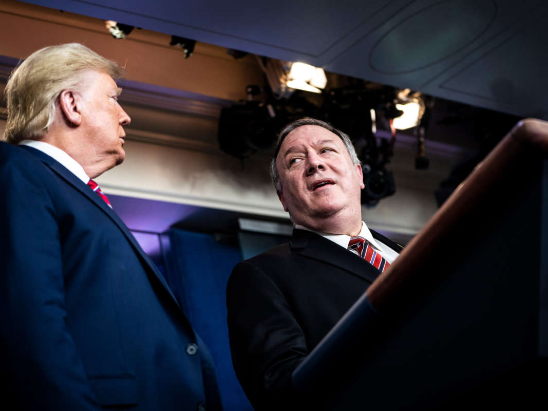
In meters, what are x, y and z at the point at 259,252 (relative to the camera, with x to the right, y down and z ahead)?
(-0.11, 0.35, 4.56)

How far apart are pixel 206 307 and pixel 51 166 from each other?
315 centimetres

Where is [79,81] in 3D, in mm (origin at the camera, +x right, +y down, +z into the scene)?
(-458, -290, 1457)

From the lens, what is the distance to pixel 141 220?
4.47m

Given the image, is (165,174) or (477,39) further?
(165,174)

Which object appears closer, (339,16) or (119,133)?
(119,133)

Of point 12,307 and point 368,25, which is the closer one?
point 12,307

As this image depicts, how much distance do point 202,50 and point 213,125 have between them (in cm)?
52

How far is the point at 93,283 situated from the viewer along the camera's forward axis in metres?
1.13

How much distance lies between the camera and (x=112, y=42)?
4.02m

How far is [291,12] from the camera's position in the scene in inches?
108

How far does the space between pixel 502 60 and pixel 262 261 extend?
238 centimetres

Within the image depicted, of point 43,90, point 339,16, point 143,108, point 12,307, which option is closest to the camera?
point 12,307

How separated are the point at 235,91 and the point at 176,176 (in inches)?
28.7

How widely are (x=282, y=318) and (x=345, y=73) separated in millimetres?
2353

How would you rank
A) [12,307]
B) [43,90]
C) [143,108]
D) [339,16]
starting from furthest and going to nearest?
[143,108] → [339,16] → [43,90] → [12,307]

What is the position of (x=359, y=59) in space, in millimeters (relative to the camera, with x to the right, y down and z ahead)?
(437, -749, 3183)

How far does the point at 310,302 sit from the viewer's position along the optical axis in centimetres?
125

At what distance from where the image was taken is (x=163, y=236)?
470 cm

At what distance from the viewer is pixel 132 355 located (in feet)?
3.70

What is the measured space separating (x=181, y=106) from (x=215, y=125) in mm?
295

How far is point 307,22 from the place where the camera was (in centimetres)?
282

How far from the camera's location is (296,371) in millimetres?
835
